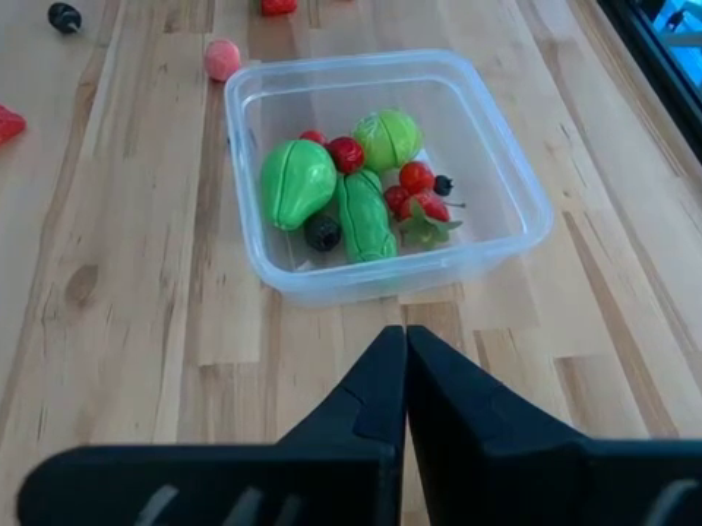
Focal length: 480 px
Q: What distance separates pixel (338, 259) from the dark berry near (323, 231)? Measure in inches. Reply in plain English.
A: Roughly 0.9 inches.
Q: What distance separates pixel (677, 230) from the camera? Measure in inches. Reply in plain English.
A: 14.0 inches.
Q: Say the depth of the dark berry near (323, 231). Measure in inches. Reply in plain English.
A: 12.4 inches or so.
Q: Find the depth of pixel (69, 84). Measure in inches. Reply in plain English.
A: I'd say 15.4 inches.
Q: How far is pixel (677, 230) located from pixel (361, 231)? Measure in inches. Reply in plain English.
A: It's about 9.8 inches.
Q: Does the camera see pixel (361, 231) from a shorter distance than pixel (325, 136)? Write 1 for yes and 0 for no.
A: 1
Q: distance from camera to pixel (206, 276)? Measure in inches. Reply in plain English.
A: It's roughly 12.2 inches from the lens.
